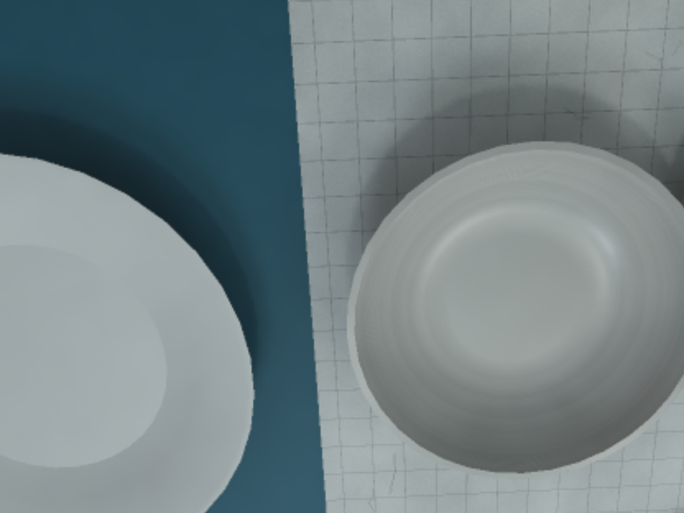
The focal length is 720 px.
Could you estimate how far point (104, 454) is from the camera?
327mm

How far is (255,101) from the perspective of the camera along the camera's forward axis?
282 mm

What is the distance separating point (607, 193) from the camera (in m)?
0.273

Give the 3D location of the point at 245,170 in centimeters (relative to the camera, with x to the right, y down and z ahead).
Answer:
(-3.8, -3.4, 29.1)

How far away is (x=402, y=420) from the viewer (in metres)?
0.292

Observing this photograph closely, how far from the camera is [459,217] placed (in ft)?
0.939

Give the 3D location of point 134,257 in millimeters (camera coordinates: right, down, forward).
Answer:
(-83, 1, 291)

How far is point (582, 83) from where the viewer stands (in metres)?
0.276

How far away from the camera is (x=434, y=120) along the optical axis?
282 millimetres

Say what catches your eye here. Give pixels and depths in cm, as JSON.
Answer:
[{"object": "bowl", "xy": [528, 309], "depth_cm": 30.1}, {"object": "plate", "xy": [36, 364], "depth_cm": 31.4}]

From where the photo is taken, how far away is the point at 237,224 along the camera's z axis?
0.976 ft
